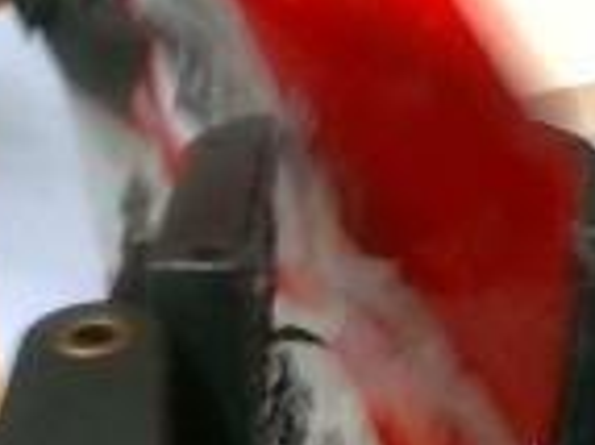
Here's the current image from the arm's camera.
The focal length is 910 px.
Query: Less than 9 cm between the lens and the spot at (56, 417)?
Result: yep
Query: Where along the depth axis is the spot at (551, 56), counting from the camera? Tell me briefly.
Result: Approximately 41.5 cm.
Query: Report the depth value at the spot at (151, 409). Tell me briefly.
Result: About 6.5 cm from the camera.
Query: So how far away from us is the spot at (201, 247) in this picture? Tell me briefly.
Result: Roughly 7.8 cm.
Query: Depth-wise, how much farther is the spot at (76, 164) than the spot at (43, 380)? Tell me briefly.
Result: Close to 33.1 cm.
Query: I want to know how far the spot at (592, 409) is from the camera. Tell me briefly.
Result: The camera is 8.2 cm from the spot at (592, 409).
